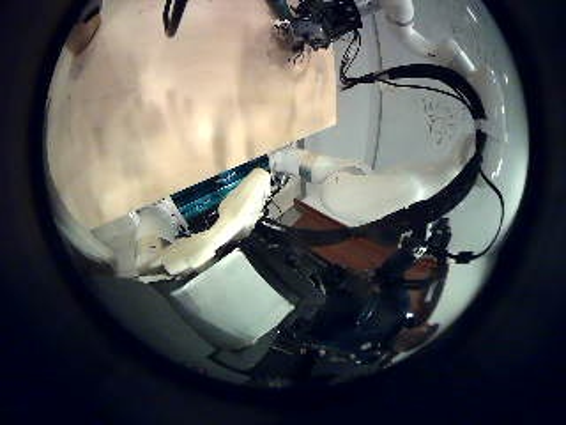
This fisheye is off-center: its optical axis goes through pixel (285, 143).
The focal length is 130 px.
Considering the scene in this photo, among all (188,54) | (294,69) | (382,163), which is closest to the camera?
(188,54)

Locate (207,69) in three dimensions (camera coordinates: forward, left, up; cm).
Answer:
(24.3, 16.9, 16.1)

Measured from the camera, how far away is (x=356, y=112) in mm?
1016

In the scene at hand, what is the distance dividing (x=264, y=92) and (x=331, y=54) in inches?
18.75

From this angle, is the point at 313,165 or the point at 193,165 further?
the point at 313,165

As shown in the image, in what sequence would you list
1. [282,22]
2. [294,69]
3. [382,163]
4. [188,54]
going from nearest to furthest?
[188,54] → [282,22] → [294,69] → [382,163]

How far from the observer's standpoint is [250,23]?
0.902 ft

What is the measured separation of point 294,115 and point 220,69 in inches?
10.87

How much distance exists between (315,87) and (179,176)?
1.783ft

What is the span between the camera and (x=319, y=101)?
554 mm

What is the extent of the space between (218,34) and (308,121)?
0.41 metres

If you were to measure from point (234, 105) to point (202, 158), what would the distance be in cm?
14.6

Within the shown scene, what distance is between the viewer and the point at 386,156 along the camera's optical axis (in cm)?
93.5

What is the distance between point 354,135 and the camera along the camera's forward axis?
1085mm

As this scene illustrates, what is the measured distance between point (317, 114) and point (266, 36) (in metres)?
0.36

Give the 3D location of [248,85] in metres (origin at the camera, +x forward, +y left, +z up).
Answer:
(0.321, 0.094, 0.148)

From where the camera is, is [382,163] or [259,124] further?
[382,163]

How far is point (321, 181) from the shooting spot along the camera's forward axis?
34.7 centimetres

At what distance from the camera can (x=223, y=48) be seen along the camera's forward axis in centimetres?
25.3

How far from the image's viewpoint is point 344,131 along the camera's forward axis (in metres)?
1.15

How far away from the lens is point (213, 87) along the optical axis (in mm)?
261

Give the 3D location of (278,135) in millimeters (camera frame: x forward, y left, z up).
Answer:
(424, 21, 26)

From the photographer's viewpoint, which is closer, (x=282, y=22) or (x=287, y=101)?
(x=282, y=22)
